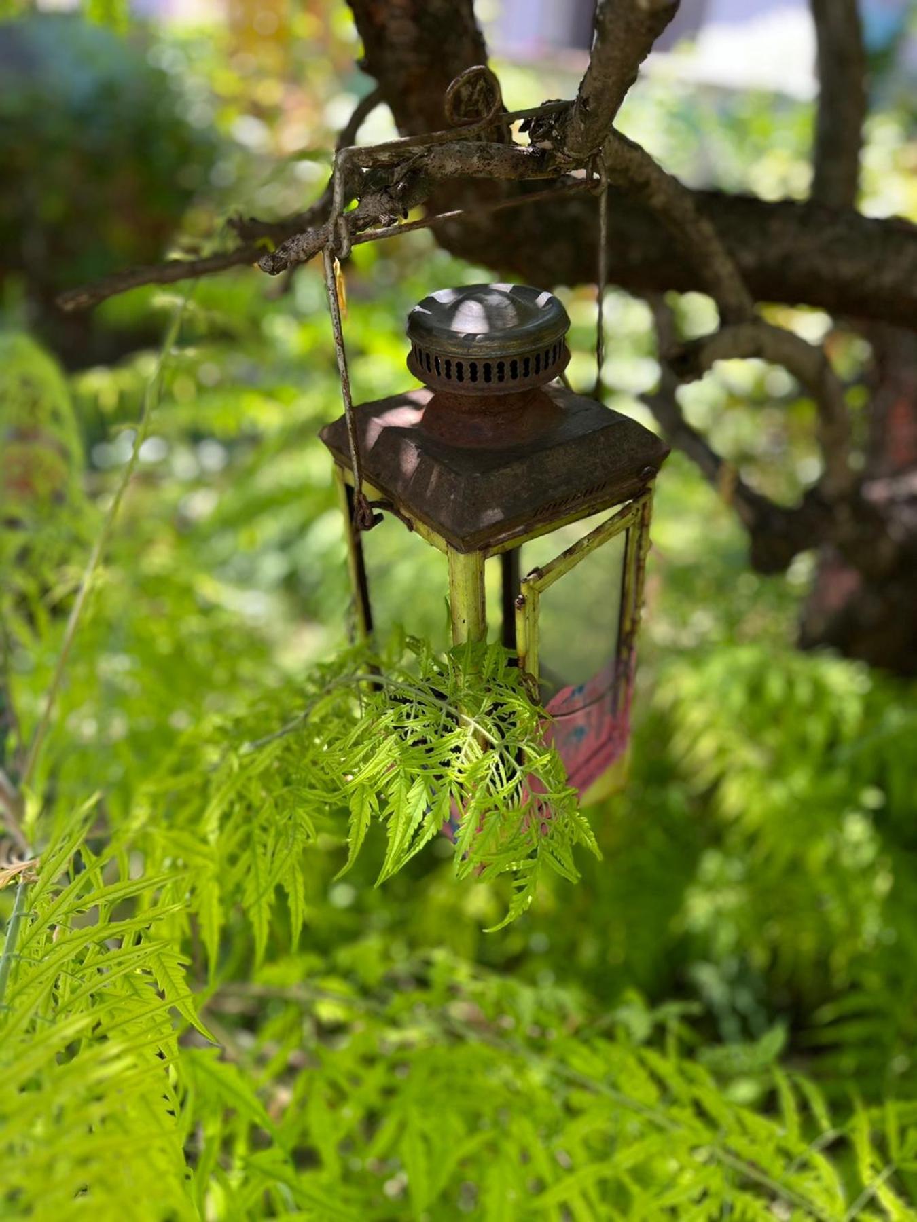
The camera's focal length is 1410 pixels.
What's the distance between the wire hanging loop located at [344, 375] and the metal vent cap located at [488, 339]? 5.3cm
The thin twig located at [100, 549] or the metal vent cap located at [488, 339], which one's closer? the metal vent cap
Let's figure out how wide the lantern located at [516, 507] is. 12.1cm
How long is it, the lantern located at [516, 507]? 18.6cm
